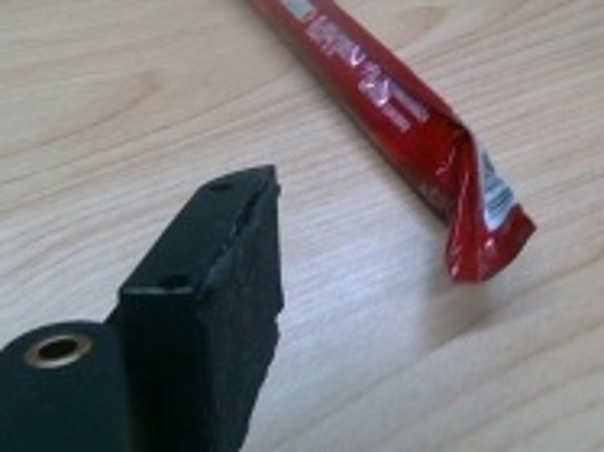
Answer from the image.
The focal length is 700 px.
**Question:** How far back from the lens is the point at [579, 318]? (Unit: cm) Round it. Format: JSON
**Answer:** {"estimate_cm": 17}

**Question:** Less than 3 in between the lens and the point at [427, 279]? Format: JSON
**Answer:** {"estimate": false}

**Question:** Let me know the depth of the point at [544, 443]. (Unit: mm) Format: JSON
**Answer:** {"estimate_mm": 151}

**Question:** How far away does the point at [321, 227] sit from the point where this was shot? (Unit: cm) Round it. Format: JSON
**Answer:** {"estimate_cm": 18}

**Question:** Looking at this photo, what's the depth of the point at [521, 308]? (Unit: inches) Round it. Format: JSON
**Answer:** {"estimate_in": 7}

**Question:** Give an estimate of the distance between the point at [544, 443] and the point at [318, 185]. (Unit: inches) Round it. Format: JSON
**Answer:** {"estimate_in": 3}

